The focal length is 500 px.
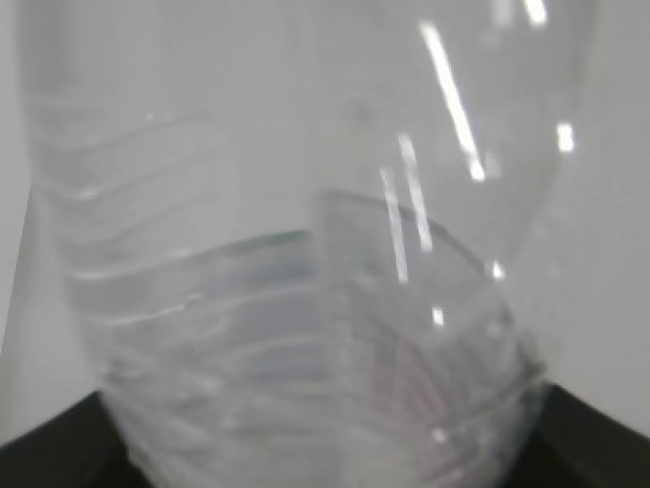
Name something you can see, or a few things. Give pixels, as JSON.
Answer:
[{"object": "ribbed bottle", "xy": [304, 306]}]

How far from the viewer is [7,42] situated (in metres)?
0.416

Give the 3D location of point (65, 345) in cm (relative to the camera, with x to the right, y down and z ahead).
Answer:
(-20.7, 9.5, 39.8)

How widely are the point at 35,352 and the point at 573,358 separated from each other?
400 millimetres

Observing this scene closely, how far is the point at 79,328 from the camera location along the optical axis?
1.305 ft

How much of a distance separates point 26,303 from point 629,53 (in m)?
0.509

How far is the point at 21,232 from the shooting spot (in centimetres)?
42.4

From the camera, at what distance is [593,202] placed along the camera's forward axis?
352 mm

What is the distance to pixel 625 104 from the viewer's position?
1.196ft

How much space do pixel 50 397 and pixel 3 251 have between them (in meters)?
0.119

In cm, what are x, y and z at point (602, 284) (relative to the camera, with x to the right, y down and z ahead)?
(18.6, 4.0, 33.9)

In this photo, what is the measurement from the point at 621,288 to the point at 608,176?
7.9cm

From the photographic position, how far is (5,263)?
39.6cm

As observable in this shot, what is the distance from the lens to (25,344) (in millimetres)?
400

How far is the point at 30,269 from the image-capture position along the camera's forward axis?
421mm
